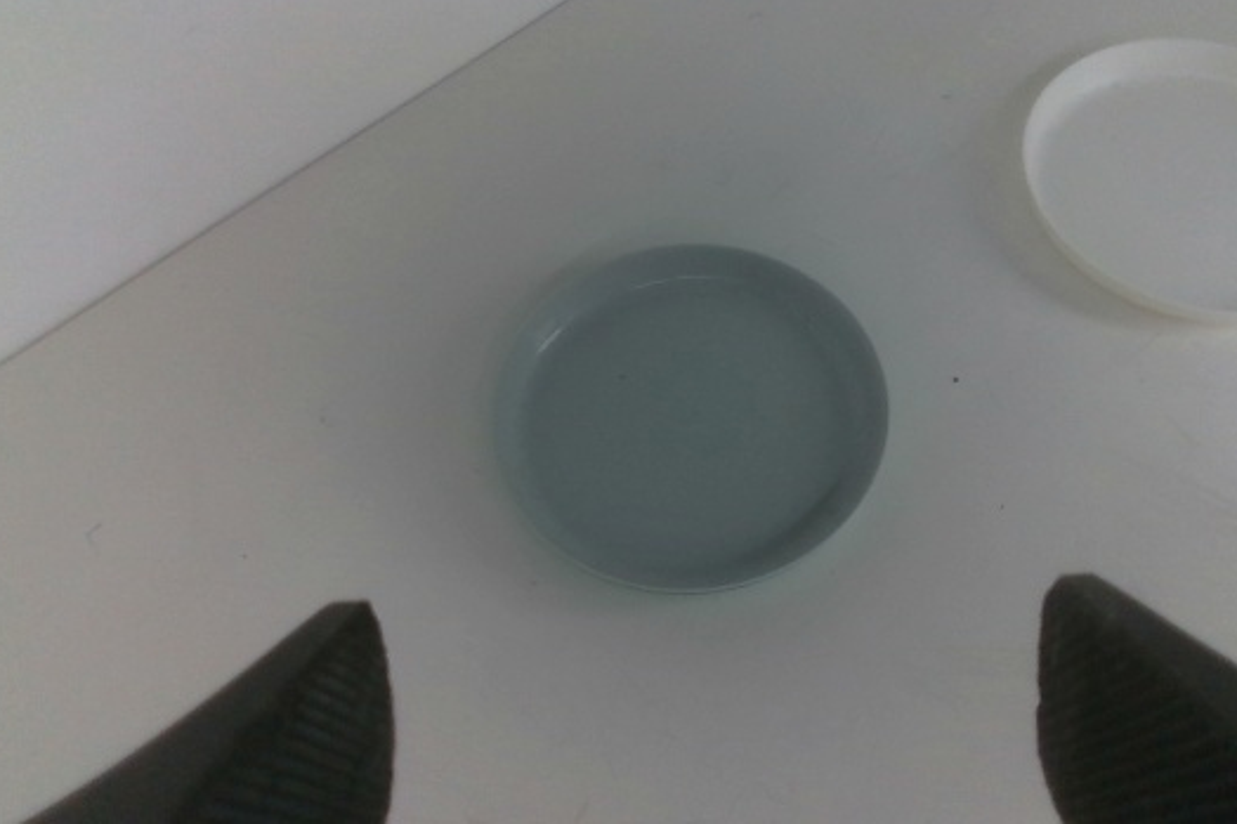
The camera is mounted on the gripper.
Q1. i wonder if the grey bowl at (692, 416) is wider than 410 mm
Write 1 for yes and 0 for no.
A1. 0

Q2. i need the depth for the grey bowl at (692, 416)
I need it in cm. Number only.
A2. 53

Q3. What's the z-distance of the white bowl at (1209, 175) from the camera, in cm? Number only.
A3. 59

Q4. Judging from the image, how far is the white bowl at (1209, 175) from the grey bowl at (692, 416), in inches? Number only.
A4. 13

